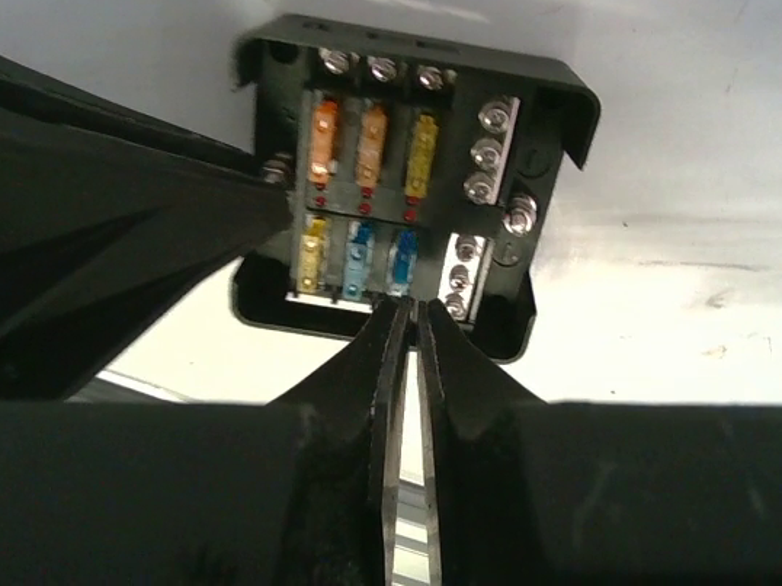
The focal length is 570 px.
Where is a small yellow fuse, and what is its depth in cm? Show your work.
Location: (426, 131)
Opposite edges: (413, 196), (428, 116)
Size in pixels = √((428 - 413)² + (196 - 116)²) = 81 px
Real size ≈ 2.1 cm
Depth = focal length · real size / size in pixels = 570 · 2.1 / 81 = 14.8 cm
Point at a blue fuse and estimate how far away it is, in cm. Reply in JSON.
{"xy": [358, 259], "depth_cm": 16.5}
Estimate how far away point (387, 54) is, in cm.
13.6
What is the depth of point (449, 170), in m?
0.154
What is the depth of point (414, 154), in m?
0.148
